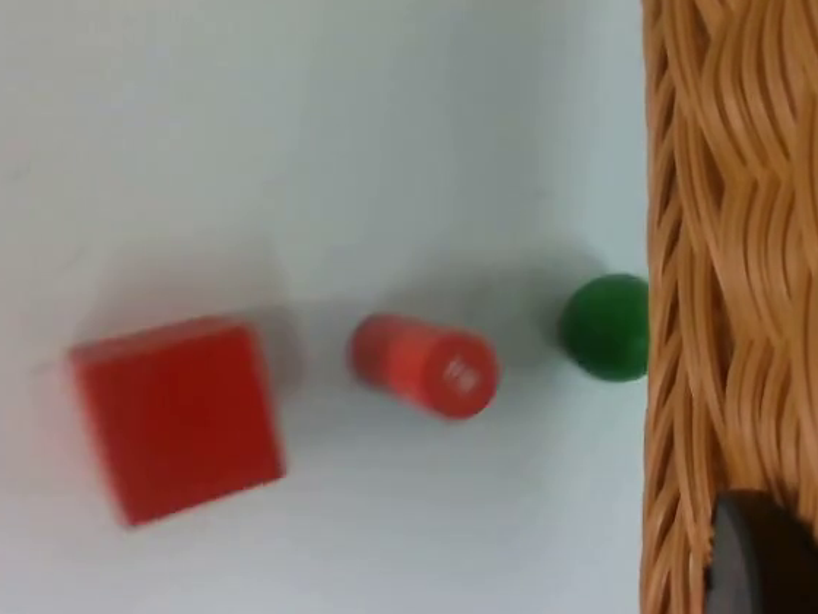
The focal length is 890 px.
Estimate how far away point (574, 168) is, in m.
0.39
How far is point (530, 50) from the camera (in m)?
0.37
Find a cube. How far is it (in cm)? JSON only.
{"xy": [174, 415], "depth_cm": 25.6}
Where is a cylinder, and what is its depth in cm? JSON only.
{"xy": [422, 364], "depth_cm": 27.8}
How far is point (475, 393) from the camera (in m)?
0.28
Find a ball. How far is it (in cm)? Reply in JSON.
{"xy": [606, 325], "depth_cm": 35.6}
